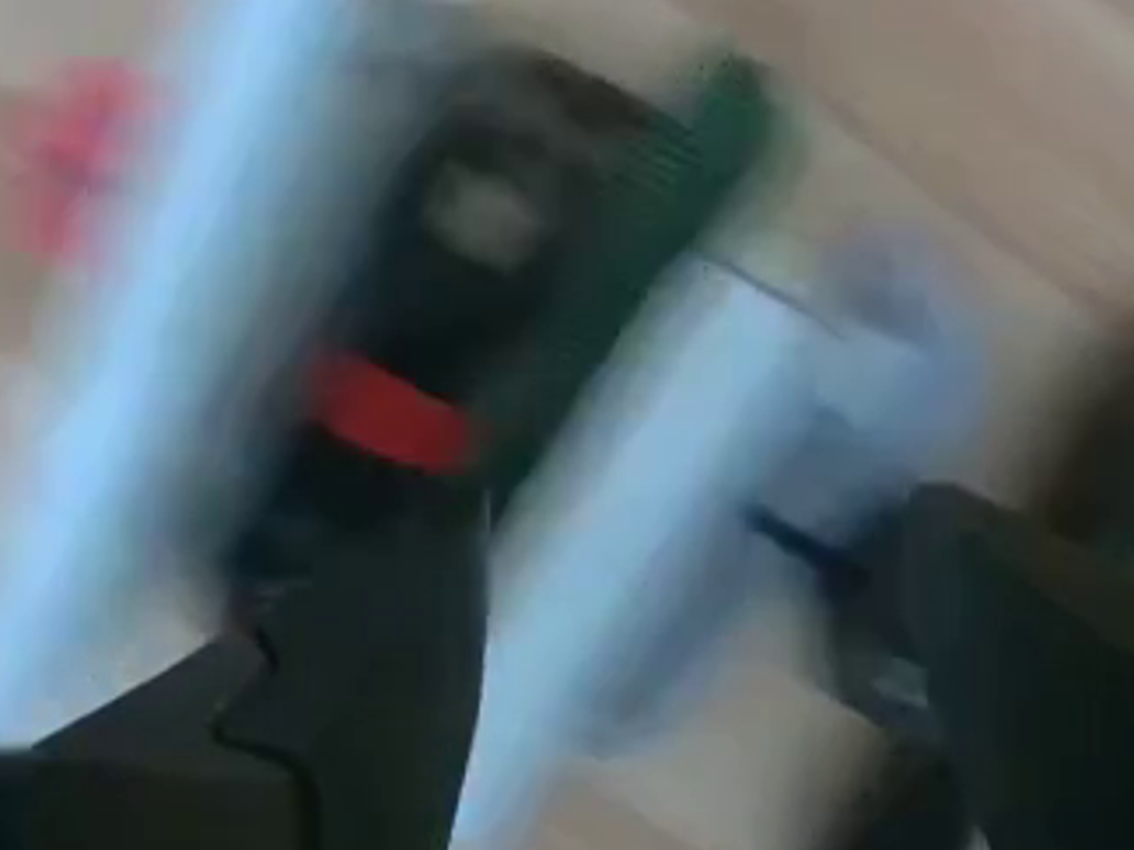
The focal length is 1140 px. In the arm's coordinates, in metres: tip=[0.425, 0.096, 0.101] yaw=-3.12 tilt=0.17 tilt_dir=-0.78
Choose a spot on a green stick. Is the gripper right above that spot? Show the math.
Green stick: at (663, 183)
Where the gripper would land: (713, 436)
Gap right in the picture ≈ -0.011 m
Gap up in the picture ≈ 0.021 m
Picture right, in the arm's axes = (cos(yaw), sin(yaw)) = (cos(-3.12), sin(-3.12)) = (-1.000, -0.022)
Picture up, in the arm's axes = (-sin(yaw), cos(yaw)) = (0.022, -1.000)
Move = gap right × picture right + gap up × picture up = -0.011 × (-1.000, -0.022) + 0.021 × (0.022, -1.000) = (0.011, -0.021) m
Target = tip + move = (0.425, 0.096) + (0.011, -0.021) = (0.436, 0.075) m
Length of the move = √(0.011² + (-0.021)²) = 0.024 m
Lined up (within 0.02 m)? 0.024 ≥ 0.02, so no
